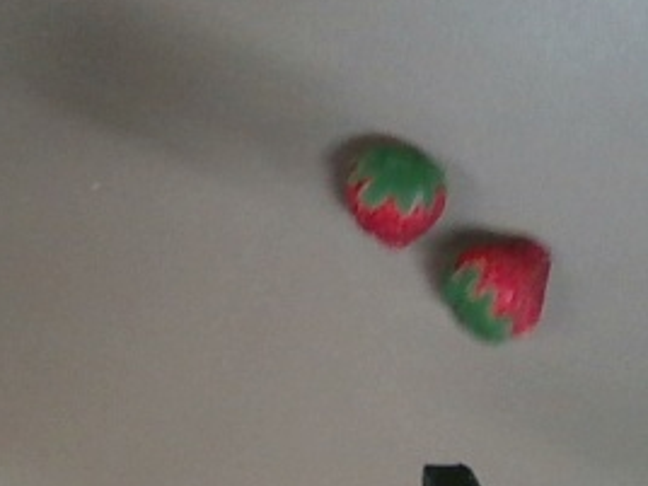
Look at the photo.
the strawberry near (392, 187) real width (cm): 3.1
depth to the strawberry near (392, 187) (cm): 29.0
